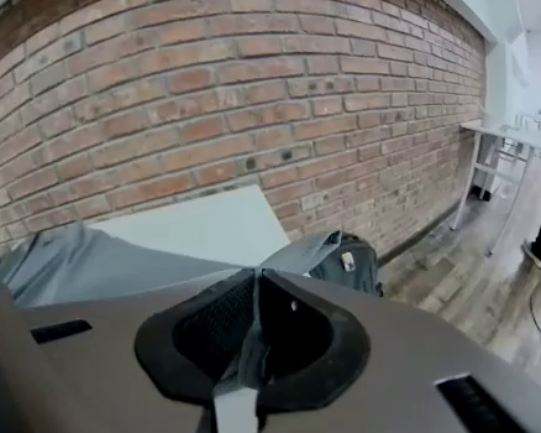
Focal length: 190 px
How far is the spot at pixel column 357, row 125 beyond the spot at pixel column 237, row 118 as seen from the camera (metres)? 0.127 meters
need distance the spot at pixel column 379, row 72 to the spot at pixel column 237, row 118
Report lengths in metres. 0.521 meters
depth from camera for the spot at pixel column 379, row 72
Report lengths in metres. 0.469 meters
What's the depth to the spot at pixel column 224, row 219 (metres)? 0.329 meters
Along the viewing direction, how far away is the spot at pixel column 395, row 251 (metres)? 1.065 meters
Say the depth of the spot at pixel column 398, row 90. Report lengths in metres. 0.528 meters
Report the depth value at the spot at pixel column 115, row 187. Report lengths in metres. 0.389 meters
